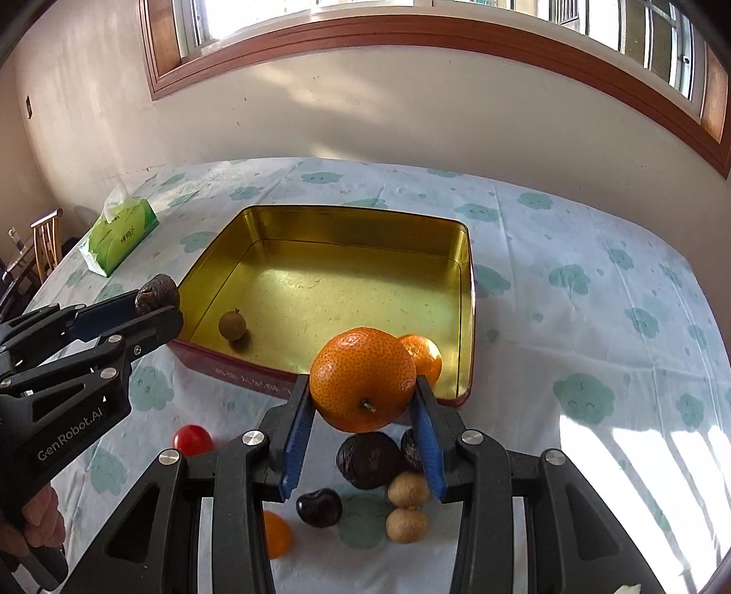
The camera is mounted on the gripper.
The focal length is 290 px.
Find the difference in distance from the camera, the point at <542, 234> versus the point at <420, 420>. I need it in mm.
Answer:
around 231 mm
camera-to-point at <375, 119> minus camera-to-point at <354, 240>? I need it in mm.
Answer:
around 209 mm
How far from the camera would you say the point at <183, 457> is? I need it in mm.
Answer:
around 62 mm
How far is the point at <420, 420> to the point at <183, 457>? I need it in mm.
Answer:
around 80 mm
